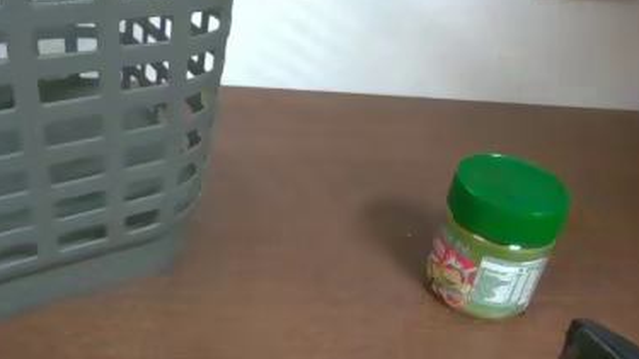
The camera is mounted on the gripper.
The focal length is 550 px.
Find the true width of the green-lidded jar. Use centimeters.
roughly 6.0 centimeters
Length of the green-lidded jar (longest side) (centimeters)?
That's around 10.1 centimeters.
